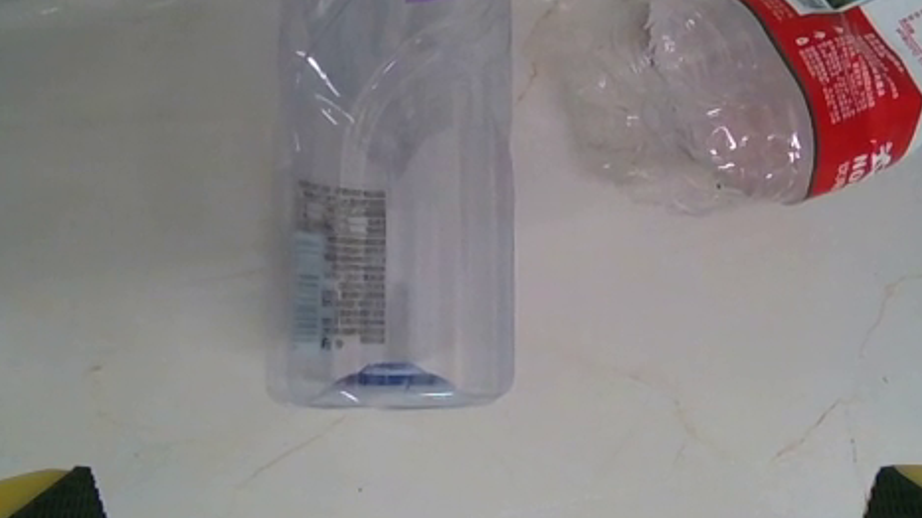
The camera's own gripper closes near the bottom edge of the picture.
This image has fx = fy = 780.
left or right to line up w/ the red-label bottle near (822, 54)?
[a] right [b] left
a
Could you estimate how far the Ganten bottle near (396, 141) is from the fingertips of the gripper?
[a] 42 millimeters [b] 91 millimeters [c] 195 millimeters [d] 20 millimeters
b
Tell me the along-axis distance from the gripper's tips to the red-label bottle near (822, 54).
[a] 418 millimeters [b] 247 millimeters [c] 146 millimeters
c
